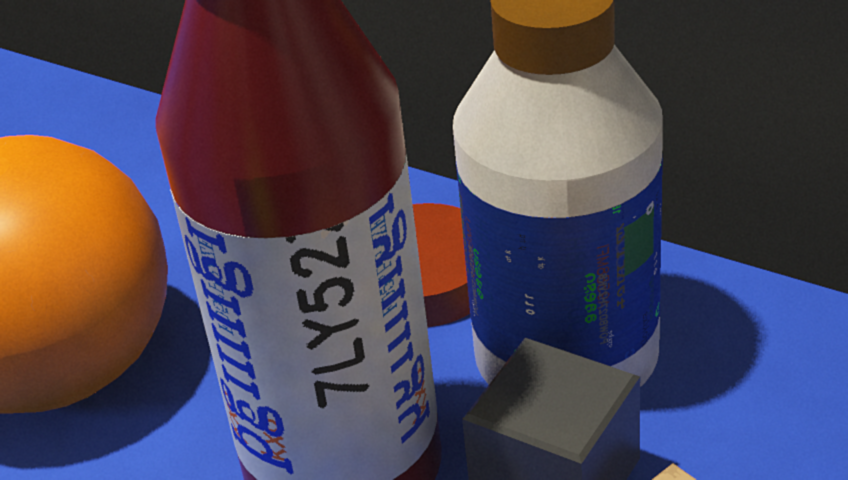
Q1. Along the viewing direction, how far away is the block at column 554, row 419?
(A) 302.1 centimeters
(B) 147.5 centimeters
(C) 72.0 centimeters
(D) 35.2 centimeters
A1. (D)

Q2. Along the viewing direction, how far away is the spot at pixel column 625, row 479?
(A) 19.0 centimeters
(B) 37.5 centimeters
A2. (B)

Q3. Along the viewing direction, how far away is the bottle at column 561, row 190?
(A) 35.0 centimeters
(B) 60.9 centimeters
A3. (A)

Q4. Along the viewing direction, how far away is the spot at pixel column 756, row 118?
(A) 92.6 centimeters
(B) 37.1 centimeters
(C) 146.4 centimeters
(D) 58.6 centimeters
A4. (D)

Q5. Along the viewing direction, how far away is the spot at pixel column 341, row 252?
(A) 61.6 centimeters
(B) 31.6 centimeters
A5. (B)

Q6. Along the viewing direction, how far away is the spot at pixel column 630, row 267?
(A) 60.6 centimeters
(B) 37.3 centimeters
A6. (B)

